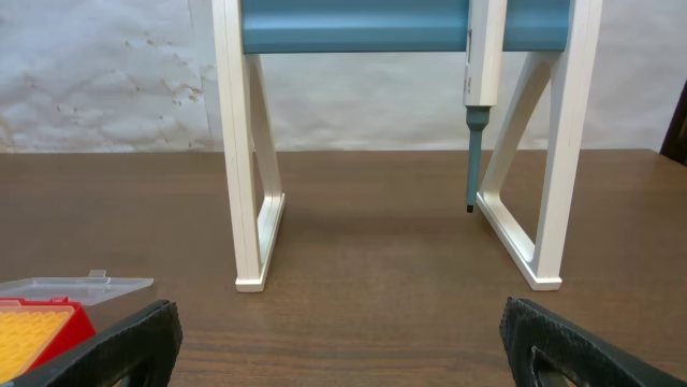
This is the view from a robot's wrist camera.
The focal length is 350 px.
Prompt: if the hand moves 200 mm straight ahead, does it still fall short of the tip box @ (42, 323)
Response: no

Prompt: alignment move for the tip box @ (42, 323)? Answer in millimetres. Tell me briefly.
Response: It needs 205 mm left and 115 mm down.

